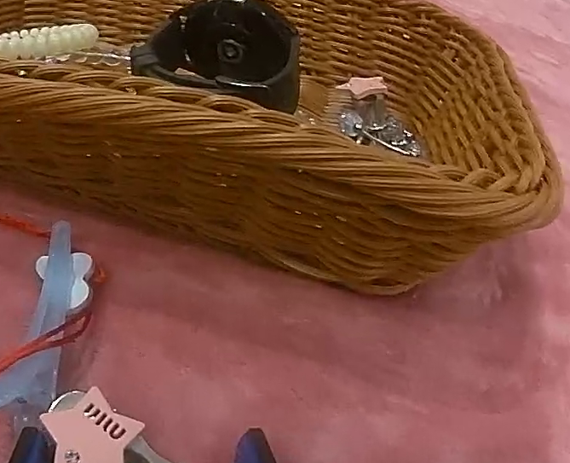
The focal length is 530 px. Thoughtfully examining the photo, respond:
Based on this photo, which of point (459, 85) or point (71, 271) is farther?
point (459, 85)

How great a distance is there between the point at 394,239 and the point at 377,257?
0.038 feet

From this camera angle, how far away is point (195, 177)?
14.2cm

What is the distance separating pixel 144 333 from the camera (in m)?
0.138

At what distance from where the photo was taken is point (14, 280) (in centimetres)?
14.3

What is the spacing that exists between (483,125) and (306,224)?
8.6cm

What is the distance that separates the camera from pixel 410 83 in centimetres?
26.1

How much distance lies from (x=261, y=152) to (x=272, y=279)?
57 mm

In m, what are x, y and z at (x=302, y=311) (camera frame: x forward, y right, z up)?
(0.156, 0.005, -0.024)

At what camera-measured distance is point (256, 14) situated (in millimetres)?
191

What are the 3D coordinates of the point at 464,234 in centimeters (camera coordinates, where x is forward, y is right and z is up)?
(12.5, 4.5, 0.1)

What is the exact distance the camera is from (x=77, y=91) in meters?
0.118

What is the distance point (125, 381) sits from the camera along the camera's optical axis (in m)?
0.125

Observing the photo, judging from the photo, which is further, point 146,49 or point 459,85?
point 459,85

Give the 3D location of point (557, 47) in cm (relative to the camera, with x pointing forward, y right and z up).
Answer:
(55.3, 34.4, 23.1)

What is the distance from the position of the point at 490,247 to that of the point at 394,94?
0.329ft

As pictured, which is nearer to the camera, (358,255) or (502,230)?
(502,230)

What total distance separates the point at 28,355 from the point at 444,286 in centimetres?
13.6

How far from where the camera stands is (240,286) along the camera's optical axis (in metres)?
0.159

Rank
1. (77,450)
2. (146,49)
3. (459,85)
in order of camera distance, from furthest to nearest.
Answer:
(459,85) > (146,49) > (77,450)

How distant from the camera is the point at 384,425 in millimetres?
132

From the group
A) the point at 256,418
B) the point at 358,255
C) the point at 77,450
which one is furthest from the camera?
the point at 358,255

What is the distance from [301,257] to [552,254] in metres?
0.126
